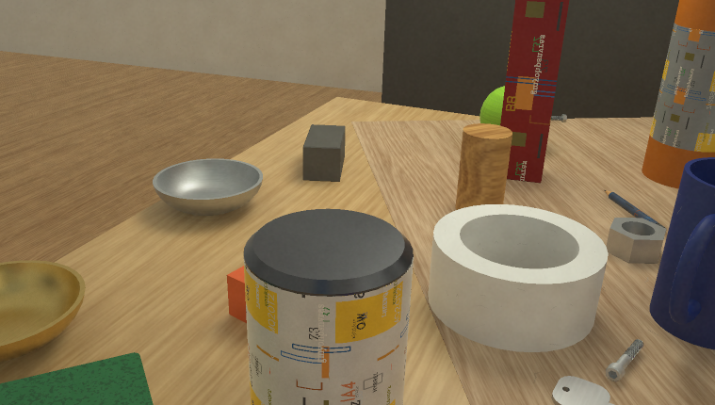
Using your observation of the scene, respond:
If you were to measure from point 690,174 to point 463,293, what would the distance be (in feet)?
0.500

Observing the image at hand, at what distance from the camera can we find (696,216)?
0.387m

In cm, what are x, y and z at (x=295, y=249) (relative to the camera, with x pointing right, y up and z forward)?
(-2.6, -2.0, 27.8)

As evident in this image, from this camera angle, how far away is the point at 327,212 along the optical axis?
312mm

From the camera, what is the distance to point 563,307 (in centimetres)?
38.7

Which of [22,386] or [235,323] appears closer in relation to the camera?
[22,386]

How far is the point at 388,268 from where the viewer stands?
0.874ft

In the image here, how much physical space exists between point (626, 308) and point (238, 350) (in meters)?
0.259

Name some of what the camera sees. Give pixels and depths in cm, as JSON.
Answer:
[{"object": "bolt", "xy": [623, 362], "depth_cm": 37.8}, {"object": "key", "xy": [592, 401], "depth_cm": 35.4}, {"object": "cylinder", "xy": [483, 165], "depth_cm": 54.6}]

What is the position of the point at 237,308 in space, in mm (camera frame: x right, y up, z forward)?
(-76, -67, 417)

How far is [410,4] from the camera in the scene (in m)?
1.048

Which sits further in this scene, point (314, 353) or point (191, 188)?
point (191, 188)

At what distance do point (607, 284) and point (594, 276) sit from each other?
0.296 feet

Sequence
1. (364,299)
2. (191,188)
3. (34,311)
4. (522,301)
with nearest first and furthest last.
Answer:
(364,299) < (522,301) < (34,311) < (191,188)

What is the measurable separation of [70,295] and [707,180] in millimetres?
415

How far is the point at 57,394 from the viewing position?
0.965ft

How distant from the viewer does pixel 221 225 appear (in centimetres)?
54.1

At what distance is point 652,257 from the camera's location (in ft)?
1.637
